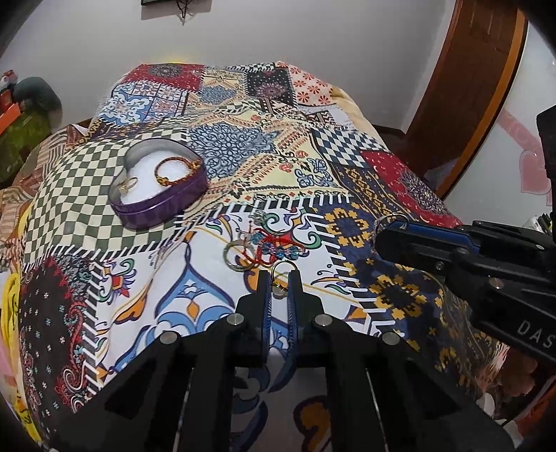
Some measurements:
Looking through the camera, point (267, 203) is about 176 mm away.
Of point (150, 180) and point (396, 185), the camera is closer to point (150, 180).
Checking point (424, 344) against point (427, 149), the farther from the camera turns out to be point (427, 149).
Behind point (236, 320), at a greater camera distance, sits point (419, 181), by 239 mm.
